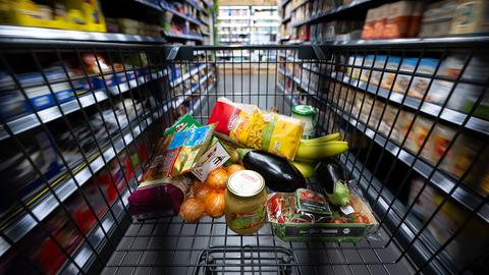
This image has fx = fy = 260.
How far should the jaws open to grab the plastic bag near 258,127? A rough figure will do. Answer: 4 inches
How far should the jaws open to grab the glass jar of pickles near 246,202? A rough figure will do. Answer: 3 inches
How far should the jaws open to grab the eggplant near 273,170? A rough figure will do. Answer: 3 inches
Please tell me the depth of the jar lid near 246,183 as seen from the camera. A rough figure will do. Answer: 21 inches
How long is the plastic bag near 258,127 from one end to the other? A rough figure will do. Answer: 11 inches
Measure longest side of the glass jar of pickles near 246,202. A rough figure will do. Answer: 5 inches
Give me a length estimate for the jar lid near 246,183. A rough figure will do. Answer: 3 inches
